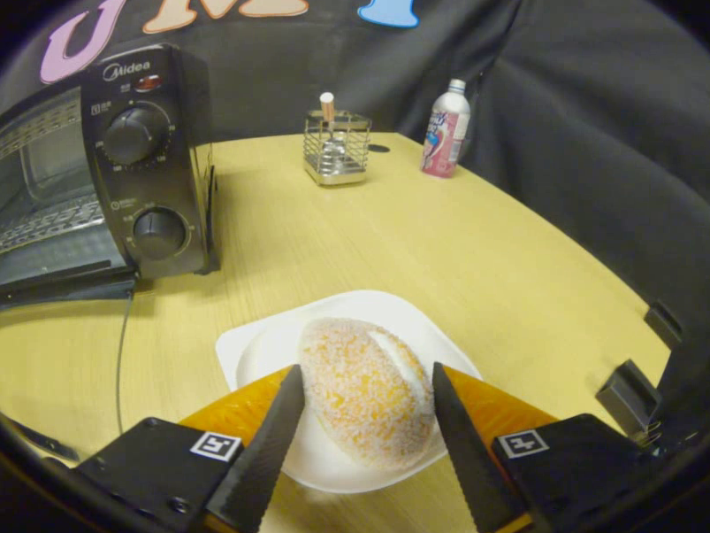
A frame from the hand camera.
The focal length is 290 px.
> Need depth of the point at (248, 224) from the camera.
~12 inches
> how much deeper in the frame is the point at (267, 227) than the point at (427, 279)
~2 inches
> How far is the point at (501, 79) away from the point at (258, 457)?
~38 inches
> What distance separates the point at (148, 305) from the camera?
~8 inches
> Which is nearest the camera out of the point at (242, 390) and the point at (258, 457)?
the point at (258, 457)
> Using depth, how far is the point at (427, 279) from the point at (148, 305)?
~10 inches
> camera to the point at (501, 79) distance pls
~23 inches
